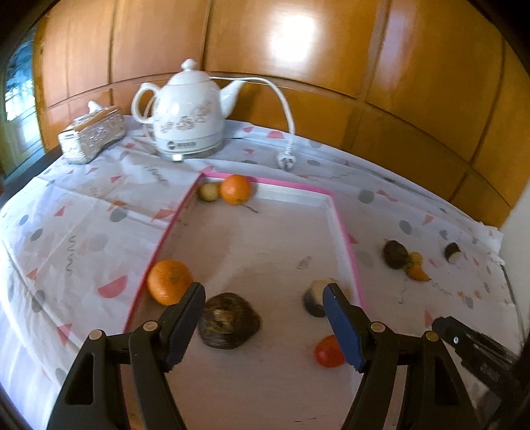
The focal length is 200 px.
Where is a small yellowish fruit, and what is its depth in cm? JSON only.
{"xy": [208, 192], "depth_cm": 24.7}
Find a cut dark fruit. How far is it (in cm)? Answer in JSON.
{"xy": [315, 296], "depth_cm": 15.9}
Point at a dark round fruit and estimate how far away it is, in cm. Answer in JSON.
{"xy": [229, 321], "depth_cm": 13.2}
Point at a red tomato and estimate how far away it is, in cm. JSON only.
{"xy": [327, 351], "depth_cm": 12.9}
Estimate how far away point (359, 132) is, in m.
0.40
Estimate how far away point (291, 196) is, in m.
0.28
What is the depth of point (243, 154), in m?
0.38
